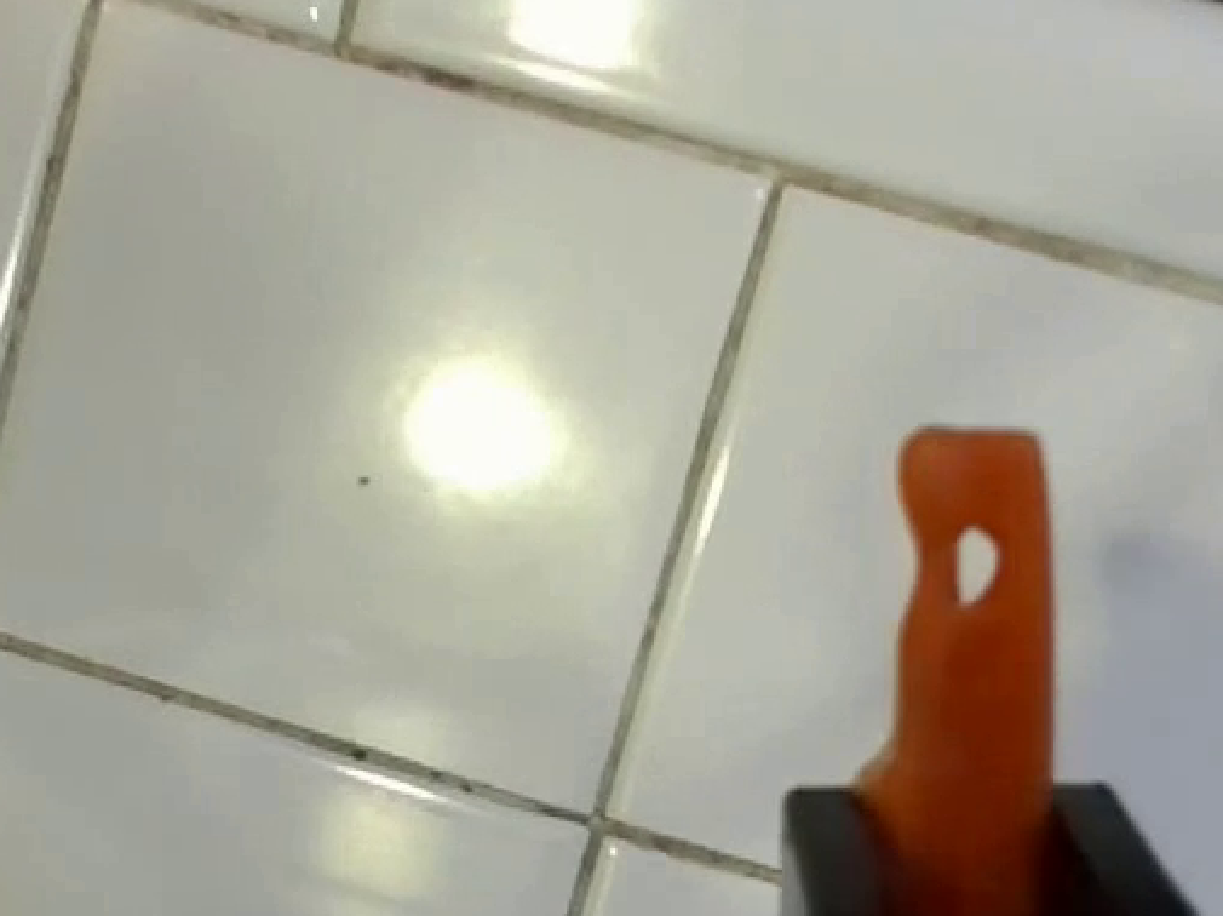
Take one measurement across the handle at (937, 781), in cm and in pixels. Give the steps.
True span ≈ 1.7 cm
Edges: (861, 778), (1052, 787)
Span in the image = √((1052 − 861)² + (787 − 778)²) = 191 px
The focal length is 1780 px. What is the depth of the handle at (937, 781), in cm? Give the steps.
Distance = focal length × true span / span in the image = 1780 × 1.7 / 191 = 15.8 cm
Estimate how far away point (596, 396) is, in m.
0.28
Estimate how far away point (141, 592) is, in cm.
28.7
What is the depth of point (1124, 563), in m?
0.27
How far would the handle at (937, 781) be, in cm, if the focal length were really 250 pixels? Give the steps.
Distance = focal length × true span / span in the image = 250 × 1.7 / 191 = 2.2 cm
